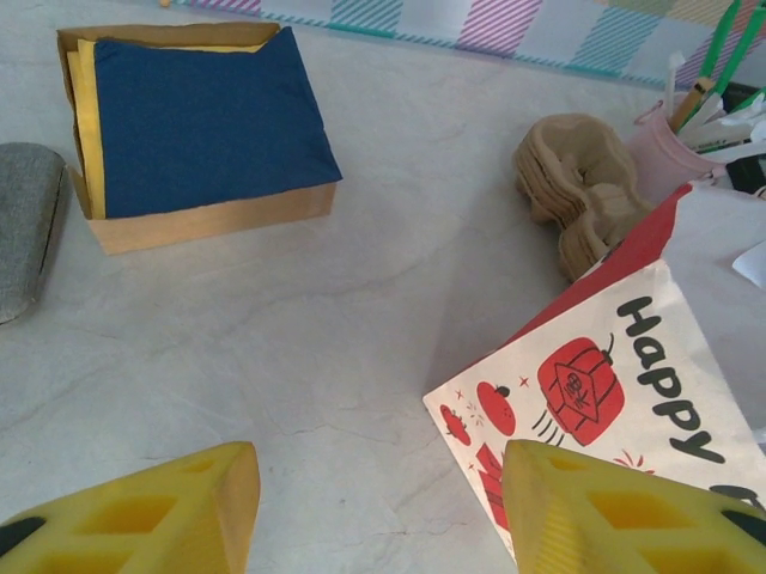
Q: Which horizontal direction in the frame leads the grey case at [32, 172] to the blue napkin at [204, 128]?
A: right
Q: i'm wondering: would 200 millimetres forward take the fingertips past the blue napkin at [204, 128]? Yes or no?
A: No
